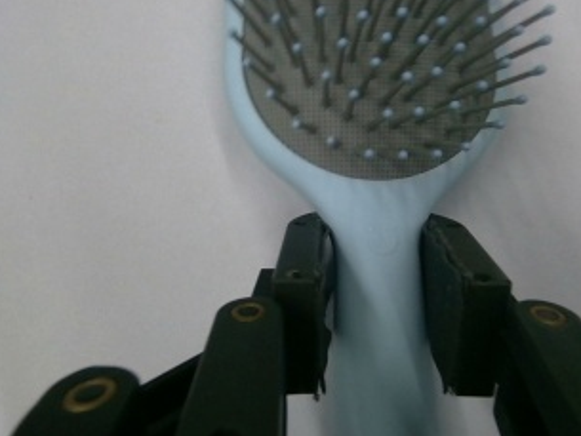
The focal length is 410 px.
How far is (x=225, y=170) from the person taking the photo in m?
0.119

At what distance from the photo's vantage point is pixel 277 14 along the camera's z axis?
87mm

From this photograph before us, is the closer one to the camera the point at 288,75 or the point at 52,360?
the point at 288,75

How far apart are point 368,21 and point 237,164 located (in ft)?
0.174

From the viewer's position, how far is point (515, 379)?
0.064 meters

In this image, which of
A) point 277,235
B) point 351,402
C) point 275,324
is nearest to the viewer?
point 275,324

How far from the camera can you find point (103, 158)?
0.123 meters

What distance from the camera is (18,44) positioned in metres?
0.130

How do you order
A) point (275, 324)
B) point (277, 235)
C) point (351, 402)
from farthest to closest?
point (277, 235), point (351, 402), point (275, 324)

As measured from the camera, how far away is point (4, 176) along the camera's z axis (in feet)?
0.414

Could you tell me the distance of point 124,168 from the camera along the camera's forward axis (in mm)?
122

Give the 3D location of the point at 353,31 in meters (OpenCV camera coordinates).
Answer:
(0.013, -0.039, 0.086)

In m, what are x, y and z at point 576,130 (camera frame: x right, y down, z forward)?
(0.080, -0.025, 0.108)

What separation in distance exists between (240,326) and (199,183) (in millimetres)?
62

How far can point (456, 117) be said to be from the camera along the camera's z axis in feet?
0.285

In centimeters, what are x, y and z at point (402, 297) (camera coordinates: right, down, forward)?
(2.4, 1.7, 8.6)

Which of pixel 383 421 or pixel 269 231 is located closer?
pixel 383 421

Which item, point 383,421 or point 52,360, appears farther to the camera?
point 52,360

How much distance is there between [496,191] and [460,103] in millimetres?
36

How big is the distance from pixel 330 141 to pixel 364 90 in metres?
0.013

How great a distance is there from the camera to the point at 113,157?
12.3 centimetres
